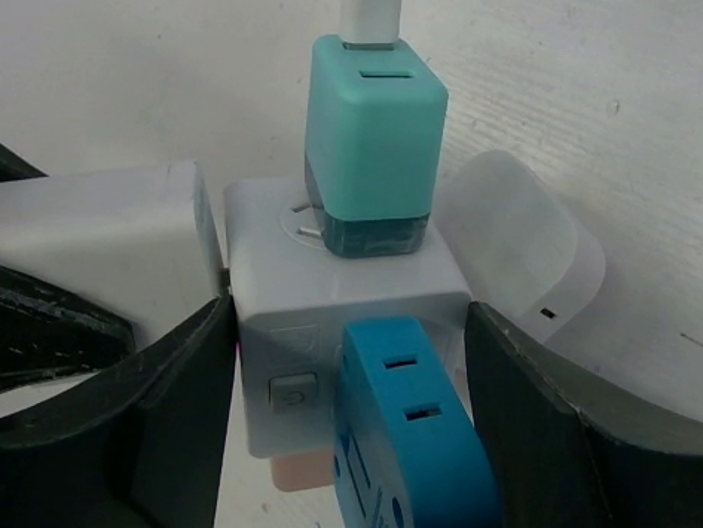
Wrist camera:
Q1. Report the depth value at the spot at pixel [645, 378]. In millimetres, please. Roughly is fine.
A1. I'd say 188 mm.

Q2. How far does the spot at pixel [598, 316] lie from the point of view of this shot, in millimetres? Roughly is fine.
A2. The spot at pixel [598, 316] sits about 198 mm away.

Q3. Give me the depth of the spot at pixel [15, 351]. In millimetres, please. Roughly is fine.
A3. Close to 139 mm.

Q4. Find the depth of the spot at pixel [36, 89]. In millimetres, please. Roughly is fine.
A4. Somewhere near 416 mm.

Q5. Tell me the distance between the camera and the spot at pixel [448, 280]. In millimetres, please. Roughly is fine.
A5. 137 mm, roughly.

